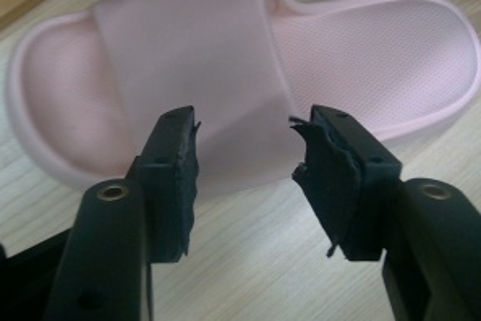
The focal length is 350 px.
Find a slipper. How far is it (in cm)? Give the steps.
Pixel: (345, 55)
Endpoints: (17, 133), (466, 21)
Apparent span = √((466 − 17)² + (133 − 21)²) = 463 px
Physical span ≈ 24.2 cm
Distance from the camera = focal length × physical span ÷ apparent span = 350 × 24.2 ÷ 463 = 18.3 cm
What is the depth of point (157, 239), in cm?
8.4
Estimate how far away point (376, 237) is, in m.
0.085
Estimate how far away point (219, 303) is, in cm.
19.8
